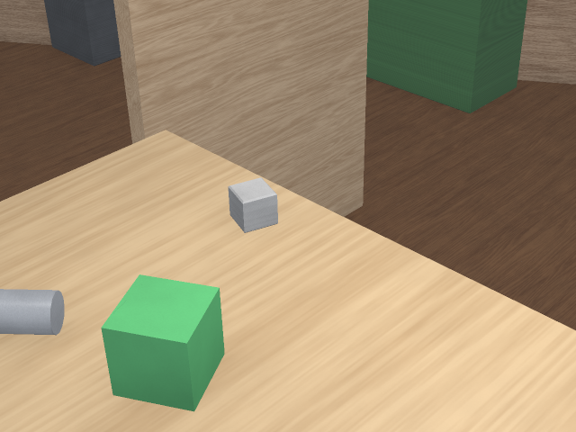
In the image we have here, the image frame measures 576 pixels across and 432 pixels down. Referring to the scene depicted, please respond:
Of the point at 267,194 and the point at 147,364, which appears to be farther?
the point at 267,194

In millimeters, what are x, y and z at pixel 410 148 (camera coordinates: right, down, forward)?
(325, -177, 2340)

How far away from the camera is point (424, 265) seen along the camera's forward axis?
59.0 centimetres

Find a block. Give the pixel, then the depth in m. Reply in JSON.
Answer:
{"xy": [165, 342], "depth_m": 0.459}

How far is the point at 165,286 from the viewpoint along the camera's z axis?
49.6 cm

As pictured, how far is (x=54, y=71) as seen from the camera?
111.22 inches

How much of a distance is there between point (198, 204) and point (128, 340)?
0.209m

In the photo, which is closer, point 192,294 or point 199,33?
point 192,294

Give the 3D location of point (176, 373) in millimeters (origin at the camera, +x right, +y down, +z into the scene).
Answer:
(-59, 84, 469)

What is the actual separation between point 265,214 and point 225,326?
0.111m

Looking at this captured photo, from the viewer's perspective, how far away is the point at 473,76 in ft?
8.008

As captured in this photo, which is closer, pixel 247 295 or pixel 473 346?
pixel 473 346

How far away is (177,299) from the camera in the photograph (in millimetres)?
486

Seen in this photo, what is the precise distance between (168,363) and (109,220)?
0.205 meters

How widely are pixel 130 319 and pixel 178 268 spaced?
12.3 centimetres

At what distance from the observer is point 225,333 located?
1.758 ft

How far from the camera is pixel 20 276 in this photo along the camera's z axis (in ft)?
1.933

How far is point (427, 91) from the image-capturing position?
101.62 inches
